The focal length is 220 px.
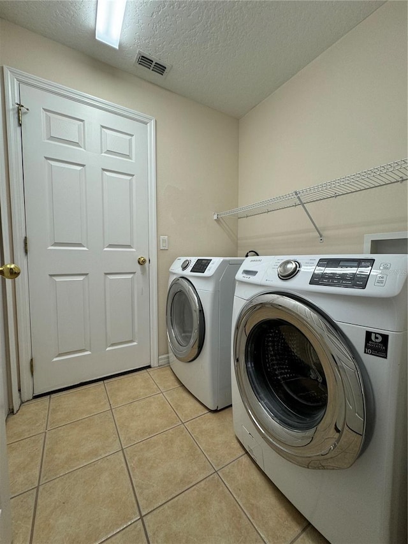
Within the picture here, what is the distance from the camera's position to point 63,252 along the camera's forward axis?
146 centimetres

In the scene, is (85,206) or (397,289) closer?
(397,289)

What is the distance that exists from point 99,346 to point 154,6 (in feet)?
6.89

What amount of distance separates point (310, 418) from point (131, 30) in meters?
2.20

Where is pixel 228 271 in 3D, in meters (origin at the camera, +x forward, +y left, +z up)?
(1.27, -0.14, 0.00)

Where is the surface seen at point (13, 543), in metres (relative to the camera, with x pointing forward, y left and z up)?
(0.70, 0.62, -0.88)

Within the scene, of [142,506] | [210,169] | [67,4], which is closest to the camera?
[142,506]

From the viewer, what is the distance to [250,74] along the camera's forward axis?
1.61 metres

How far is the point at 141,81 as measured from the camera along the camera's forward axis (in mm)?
1671

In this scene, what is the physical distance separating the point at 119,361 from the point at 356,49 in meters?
2.56

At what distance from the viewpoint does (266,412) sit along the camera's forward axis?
826mm

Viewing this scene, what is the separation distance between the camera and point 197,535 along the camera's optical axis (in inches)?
28.9

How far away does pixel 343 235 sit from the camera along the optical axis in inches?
54.6

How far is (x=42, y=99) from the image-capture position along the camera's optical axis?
1355 mm

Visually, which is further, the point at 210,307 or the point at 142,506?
the point at 210,307

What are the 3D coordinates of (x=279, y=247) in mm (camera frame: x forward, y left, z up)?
(1797, -625, 200)

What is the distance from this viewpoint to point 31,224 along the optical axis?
4.47 feet

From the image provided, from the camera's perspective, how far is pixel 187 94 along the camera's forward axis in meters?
1.83

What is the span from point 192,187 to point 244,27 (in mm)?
1000

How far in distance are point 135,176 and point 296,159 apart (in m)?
1.22

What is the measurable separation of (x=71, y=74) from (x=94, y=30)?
0.29m

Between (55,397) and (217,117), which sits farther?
(217,117)

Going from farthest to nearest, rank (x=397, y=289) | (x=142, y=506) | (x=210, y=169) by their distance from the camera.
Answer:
(x=210, y=169), (x=142, y=506), (x=397, y=289)
